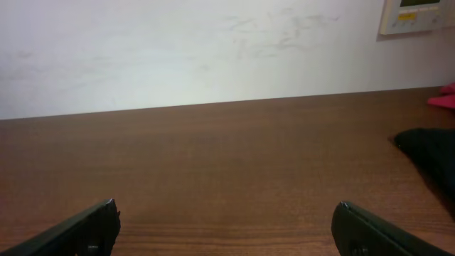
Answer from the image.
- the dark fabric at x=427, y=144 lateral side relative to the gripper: Right.
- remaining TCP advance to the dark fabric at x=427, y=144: 0.241 meters.
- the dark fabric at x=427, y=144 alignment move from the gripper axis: 0.312 meters right; 0.100 meters down.
